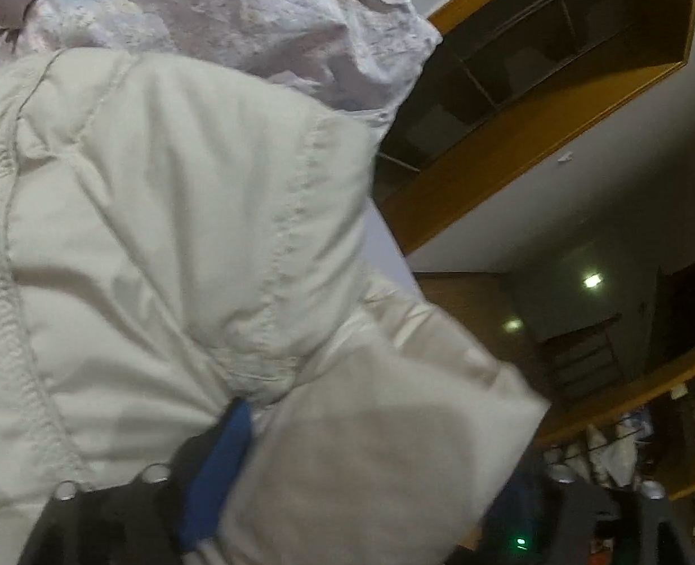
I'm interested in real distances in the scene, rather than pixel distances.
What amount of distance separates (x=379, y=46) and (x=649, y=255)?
3.981 metres

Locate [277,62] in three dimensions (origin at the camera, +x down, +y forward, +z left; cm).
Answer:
(-26.9, 35.5, 8.6)

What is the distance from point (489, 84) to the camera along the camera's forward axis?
3.761 ft

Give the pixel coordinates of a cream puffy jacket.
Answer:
(148, 243)

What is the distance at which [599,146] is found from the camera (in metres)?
1.318

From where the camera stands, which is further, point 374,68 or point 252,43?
point 374,68

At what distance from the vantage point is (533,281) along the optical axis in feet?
12.052

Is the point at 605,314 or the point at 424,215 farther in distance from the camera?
the point at 605,314

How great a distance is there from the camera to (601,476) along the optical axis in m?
1.345

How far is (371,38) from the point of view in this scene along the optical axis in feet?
1.344

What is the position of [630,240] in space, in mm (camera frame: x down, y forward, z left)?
(-562, 2875, -3104)

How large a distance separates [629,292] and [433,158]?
3.100m

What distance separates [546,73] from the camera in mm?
1137

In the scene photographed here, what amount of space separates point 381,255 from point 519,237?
2.176m

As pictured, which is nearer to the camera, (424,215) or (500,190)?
(500,190)

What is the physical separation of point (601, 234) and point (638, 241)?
18.52 inches

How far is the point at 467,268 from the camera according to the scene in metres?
2.518

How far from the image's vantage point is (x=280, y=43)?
0.323 meters
